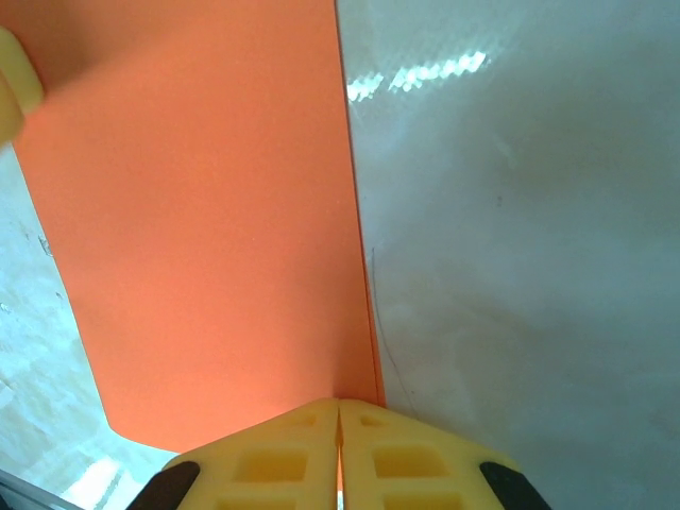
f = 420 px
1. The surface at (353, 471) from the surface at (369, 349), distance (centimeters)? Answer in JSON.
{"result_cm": 2.2}
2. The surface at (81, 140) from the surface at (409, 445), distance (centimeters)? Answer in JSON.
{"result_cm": 9.0}
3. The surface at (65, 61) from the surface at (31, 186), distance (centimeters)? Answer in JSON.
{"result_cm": 4.1}
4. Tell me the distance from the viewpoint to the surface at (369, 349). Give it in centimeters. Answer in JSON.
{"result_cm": 7.7}
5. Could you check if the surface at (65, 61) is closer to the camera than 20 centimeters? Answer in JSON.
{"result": true}
